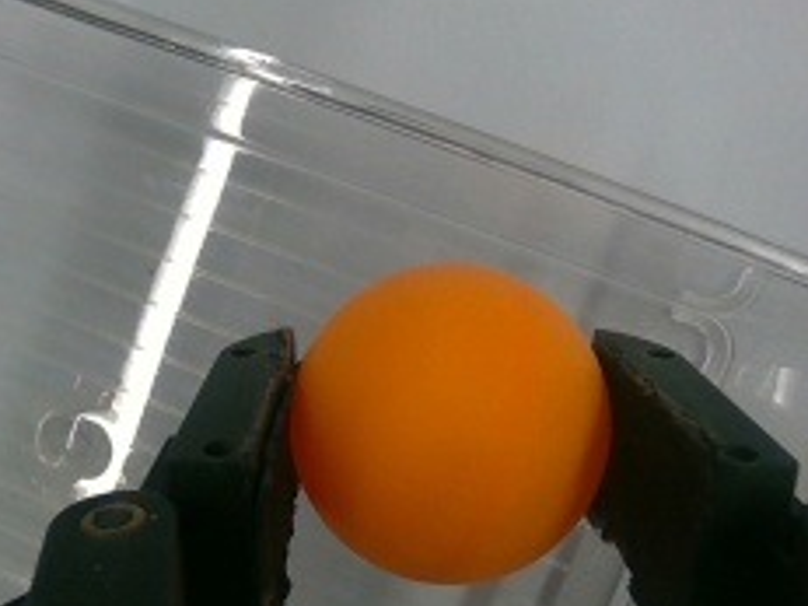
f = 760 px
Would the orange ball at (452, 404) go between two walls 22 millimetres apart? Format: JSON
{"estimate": false}
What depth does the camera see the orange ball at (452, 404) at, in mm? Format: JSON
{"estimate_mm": 75}
